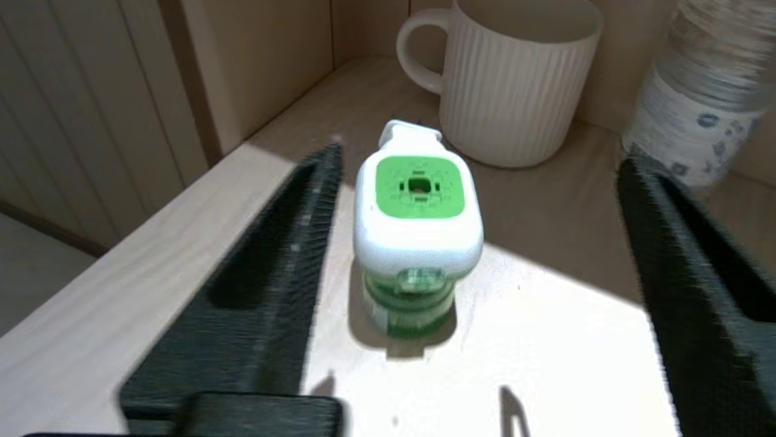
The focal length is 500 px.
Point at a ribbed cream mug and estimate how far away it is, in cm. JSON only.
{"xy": [499, 83], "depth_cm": 29.5}
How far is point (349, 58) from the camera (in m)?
0.409
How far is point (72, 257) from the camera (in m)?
1.130
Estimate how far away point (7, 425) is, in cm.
19.4
